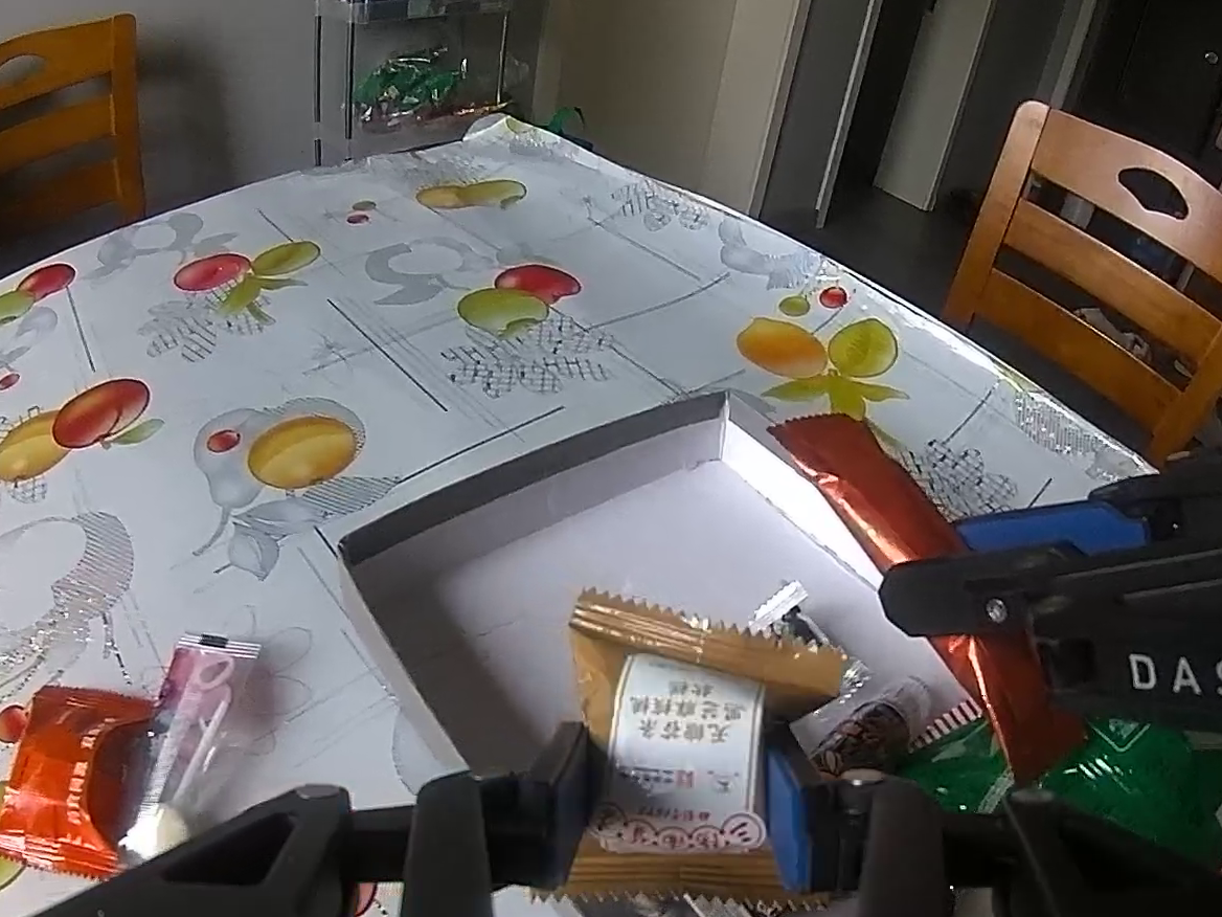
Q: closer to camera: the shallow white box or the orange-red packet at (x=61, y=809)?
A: The orange-red packet
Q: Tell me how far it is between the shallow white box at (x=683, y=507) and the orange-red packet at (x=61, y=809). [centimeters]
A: Around 28.0cm
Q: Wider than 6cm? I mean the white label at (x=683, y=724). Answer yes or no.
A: No
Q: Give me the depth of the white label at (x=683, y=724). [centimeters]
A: Around 14.4cm
